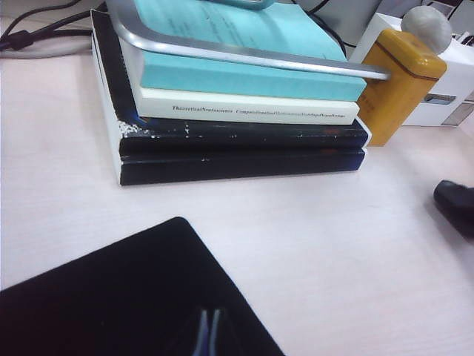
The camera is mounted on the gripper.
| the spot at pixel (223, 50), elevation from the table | 10 cm |
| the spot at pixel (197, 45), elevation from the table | 10 cm |
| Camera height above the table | 24 cm |
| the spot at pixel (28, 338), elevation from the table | 0 cm |
